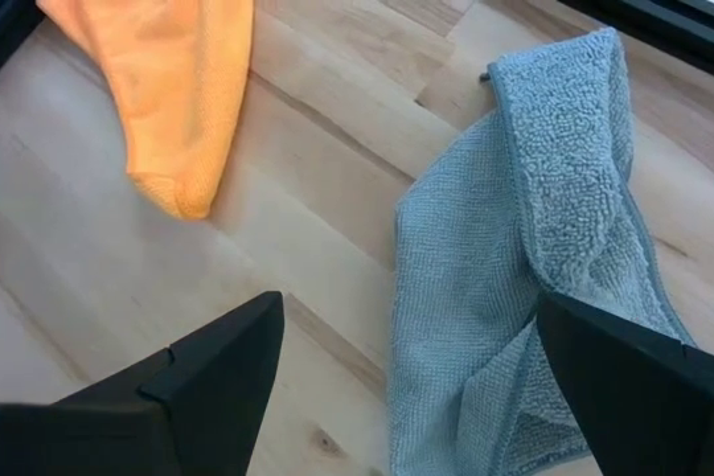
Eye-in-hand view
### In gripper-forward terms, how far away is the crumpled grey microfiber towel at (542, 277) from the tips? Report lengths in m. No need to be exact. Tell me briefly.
Approx. 0.06 metres.

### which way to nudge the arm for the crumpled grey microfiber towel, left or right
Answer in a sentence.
The answer is right.

